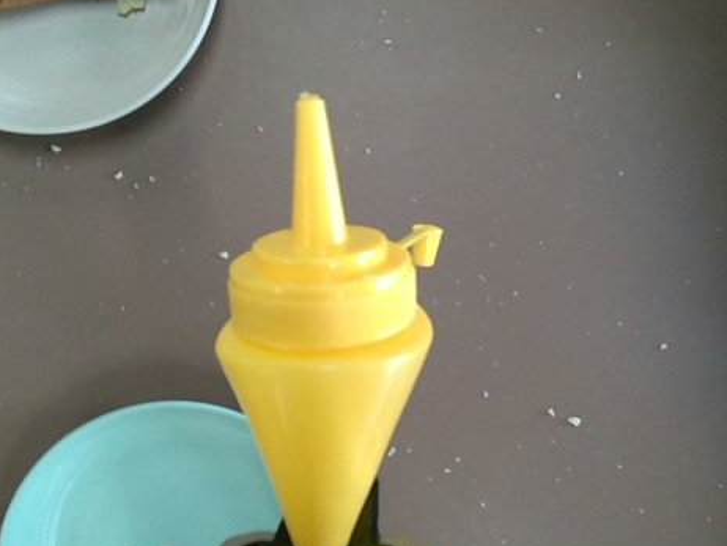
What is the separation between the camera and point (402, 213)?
0.38 metres

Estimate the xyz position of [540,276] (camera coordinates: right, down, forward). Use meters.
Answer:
(0.114, 0.002, 0.390)

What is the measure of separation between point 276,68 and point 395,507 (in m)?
0.28

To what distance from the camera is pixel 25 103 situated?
1.144 feet

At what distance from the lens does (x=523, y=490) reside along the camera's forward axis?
39.5 centimetres

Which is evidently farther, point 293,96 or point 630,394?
point 630,394

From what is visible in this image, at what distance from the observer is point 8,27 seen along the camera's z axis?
35.2 cm

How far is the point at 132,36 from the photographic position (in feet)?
1.17

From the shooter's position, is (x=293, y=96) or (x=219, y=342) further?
(x=293, y=96)

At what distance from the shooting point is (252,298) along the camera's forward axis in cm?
11.6

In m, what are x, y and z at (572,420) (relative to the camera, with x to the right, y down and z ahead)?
(0.138, 0.098, 0.396)

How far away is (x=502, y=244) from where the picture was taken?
15.24 inches

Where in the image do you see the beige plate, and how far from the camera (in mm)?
(63,62), 356 mm

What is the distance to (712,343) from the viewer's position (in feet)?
1.32

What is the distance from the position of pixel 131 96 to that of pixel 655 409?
15.06 inches

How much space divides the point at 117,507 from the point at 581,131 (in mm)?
372

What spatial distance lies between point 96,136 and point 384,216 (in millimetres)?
177

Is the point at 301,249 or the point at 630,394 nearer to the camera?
the point at 301,249
